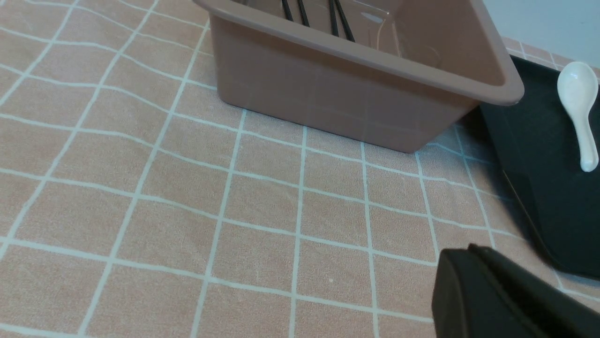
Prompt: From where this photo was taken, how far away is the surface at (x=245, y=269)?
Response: About 23.0 cm from the camera.

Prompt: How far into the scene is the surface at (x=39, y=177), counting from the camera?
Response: The camera is 22.7 cm from the surface at (x=39, y=177).

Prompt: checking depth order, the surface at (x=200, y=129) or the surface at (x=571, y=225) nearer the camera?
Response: That's the surface at (x=200, y=129).

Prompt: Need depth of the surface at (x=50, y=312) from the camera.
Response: 18.7 cm.

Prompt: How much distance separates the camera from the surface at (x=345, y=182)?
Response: The surface at (x=345, y=182) sits about 29.8 cm away.

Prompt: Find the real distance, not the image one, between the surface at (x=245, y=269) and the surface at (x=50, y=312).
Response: About 9.1 cm apart.

